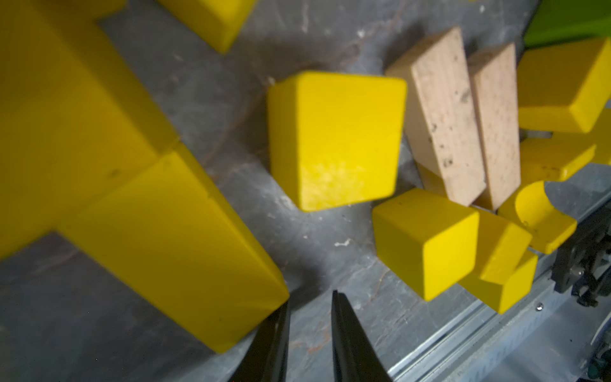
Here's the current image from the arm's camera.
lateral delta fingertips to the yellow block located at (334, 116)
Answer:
0.6cm right
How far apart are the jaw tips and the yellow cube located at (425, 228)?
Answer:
5.9cm
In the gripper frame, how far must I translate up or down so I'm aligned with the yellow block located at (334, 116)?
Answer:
7.9cm up
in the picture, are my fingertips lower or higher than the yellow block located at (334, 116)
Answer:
lower
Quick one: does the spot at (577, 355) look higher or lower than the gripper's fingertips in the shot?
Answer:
lower
